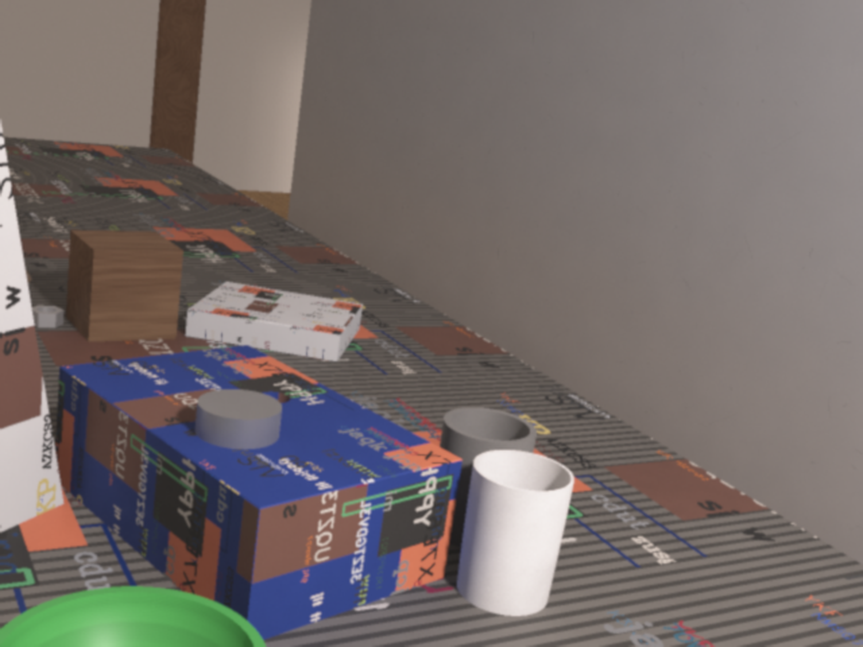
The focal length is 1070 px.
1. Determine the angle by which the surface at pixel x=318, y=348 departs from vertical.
0 degrees
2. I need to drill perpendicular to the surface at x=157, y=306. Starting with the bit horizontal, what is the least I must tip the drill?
0 degrees
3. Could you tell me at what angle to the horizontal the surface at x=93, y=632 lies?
59 degrees
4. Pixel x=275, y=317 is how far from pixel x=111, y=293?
11 centimetres
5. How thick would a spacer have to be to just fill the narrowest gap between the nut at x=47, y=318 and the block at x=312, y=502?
22 centimetres
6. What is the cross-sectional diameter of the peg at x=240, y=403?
4 centimetres
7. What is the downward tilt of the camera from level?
15 degrees
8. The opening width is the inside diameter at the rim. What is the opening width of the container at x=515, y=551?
4 centimetres
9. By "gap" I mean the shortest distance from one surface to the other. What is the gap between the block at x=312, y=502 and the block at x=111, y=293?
18 centimetres
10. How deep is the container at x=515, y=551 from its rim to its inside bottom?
5 centimetres
